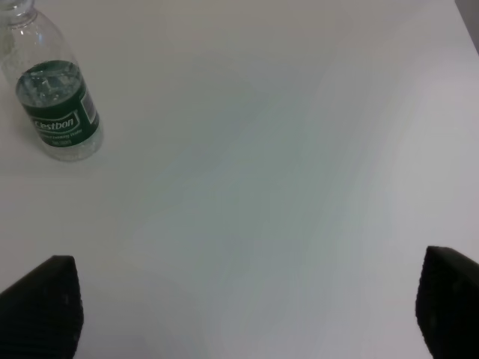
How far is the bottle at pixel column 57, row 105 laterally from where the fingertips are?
Left: 5.5 inches

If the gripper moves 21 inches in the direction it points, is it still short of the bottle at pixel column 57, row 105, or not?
No

